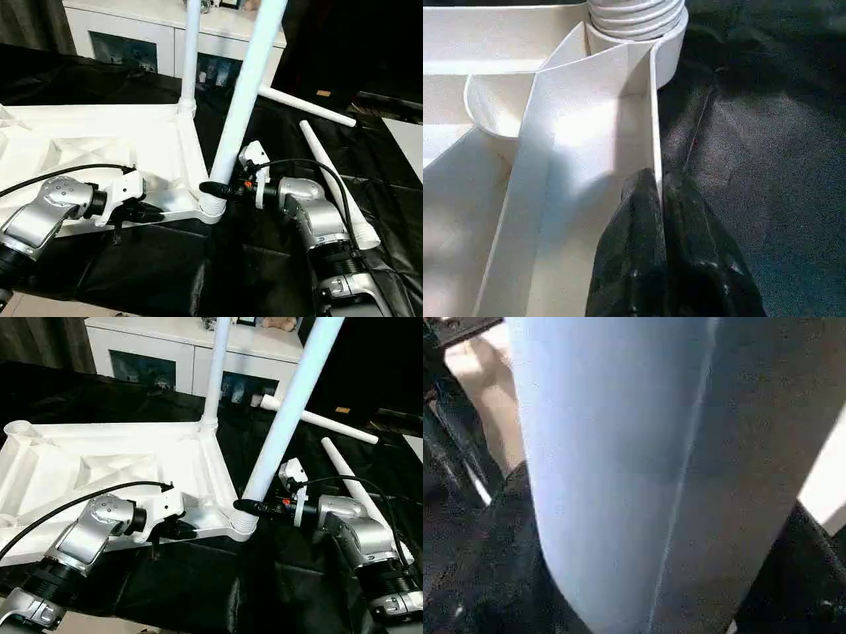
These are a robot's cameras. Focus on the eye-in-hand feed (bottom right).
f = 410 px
The difference in camera distance, the spot at (822, 616) minus the spot at (633, 429), is 0.9 inches.
In this photo, of the spot at (728, 352) and the spot at (707, 562), the one closer to the camera is the spot at (728, 352).
Between the spot at (813, 545) and the spot at (614, 449), the lens is nearest to the spot at (614, 449).
In this image, the depth of the leg @ (668, 400) is roughly 1.7 inches.
The spot at (710, 341) is at a depth of 1.5 inches.
A string stretched from the spot at (813, 545) to the leg @ (668, 400) would measure 1.8 inches.
